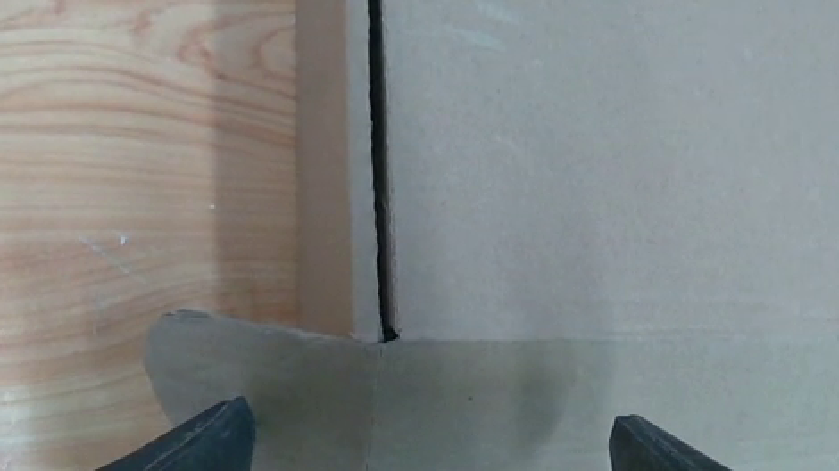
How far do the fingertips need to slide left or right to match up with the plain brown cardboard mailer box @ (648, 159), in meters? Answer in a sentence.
The TCP must translate sideways to align with the plain brown cardboard mailer box @ (648, 159), by 0.053 m right.

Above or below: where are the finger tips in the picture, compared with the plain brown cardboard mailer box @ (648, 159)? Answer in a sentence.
In the picture, the finger tips are below the plain brown cardboard mailer box @ (648, 159).

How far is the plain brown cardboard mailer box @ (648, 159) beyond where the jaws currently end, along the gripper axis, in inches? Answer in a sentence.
Depth-wise, along the approach, the plain brown cardboard mailer box @ (648, 159) lies in front of the fingers by 2.5 in.

